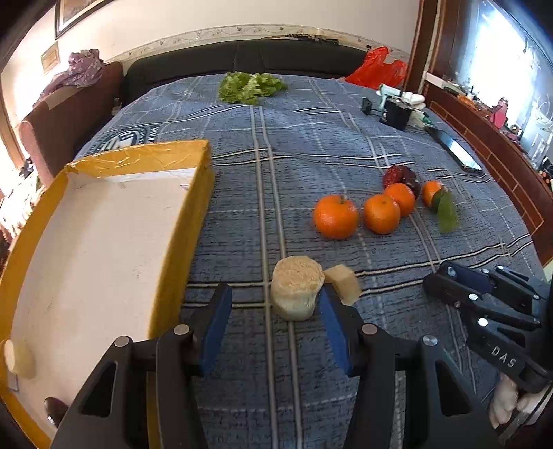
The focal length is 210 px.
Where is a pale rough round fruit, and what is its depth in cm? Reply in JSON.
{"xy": [298, 278], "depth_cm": 11.8}
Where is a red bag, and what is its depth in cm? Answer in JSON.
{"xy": [373, 72], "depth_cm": 79.0}
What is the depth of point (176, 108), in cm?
33.1
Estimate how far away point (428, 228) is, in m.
0.19
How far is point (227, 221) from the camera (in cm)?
17.8
